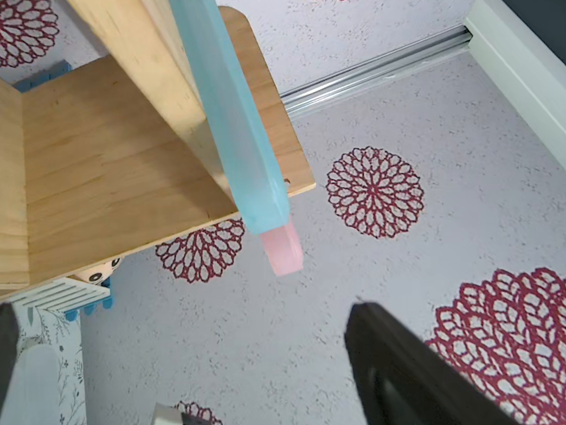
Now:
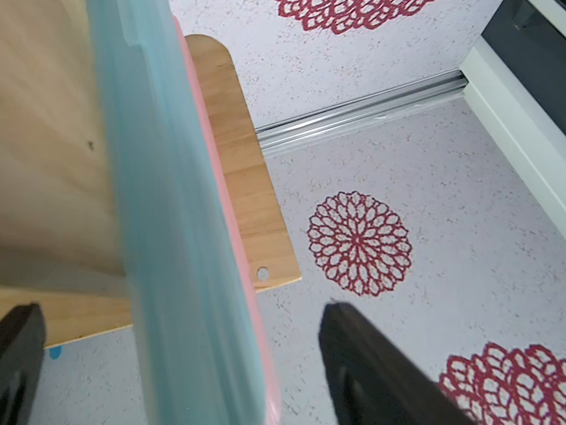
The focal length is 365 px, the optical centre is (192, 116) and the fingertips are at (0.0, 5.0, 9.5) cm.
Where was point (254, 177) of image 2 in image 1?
[275, 114]
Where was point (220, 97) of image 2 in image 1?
[245, 53]
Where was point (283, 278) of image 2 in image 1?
[301, 185]
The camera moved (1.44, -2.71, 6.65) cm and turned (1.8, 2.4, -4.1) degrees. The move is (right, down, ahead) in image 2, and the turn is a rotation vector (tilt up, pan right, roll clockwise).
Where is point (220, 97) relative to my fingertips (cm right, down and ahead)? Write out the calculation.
Match in image 1: (245, 53)
Lens distortion: small, but non-square pixels can throw off triangulation
Depth by eye ≈ 29.3 cm
Right of the camera = (x - centre x) * depth / focal length = (220 - 192) * 29.3 / 365 = 2.2 cm
Down from the camera = (y - centre y) * depth / focal length = (97 - 116) * 29.3 / 365 = -1.5 cm
From the fingertips = (right, down, depth) - fingertips = (2.2, -1.5, 29.3) - (0.0, 5.0, 9.5) = (2.2, -6.5, 19.8) cm
If I closed now, would that point be between the fingertips? no
